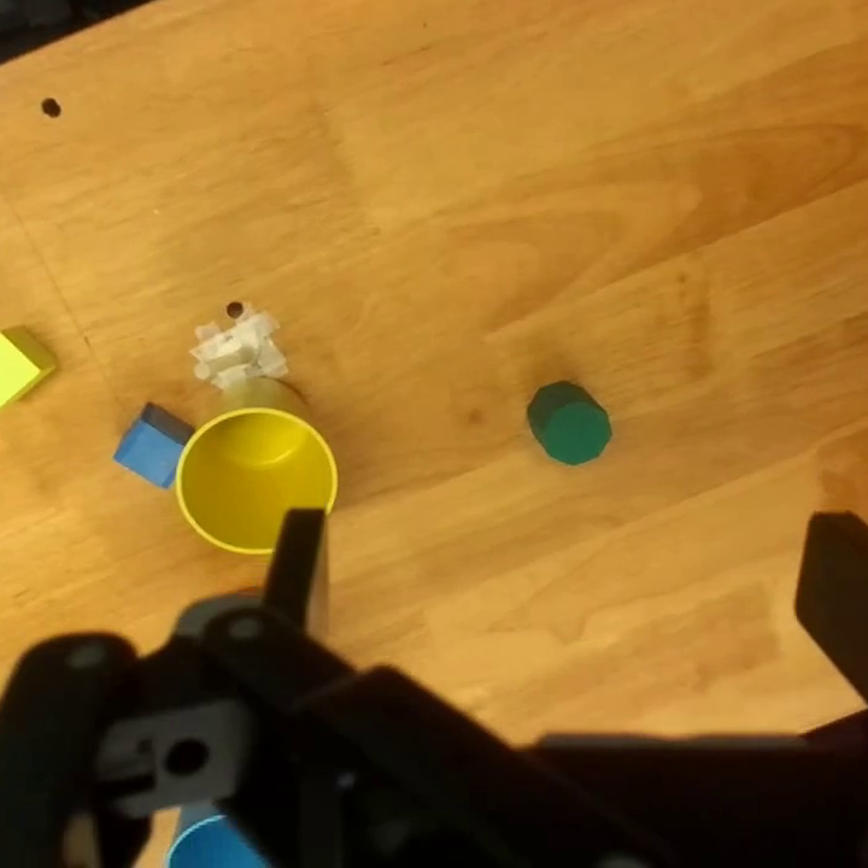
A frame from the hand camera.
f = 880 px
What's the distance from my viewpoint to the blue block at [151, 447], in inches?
18.7 inches
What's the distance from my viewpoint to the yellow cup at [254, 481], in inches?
19.6 inches
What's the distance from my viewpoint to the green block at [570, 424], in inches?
19.1 inches
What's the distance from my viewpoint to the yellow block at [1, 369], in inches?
17.7 inches
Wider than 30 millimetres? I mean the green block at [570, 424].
Yes
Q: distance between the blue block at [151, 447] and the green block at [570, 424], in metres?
0.228 metres
